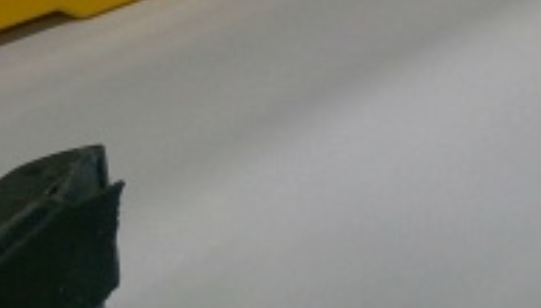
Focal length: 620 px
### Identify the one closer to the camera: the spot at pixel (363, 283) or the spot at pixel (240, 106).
The spot at pixel (363, 283).

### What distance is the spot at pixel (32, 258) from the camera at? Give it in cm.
7.3cm.

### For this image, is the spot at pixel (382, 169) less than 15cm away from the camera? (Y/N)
N.

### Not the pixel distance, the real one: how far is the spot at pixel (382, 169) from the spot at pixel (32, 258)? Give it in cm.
14.4cm.

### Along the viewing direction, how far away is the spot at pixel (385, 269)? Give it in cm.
17.5cm.

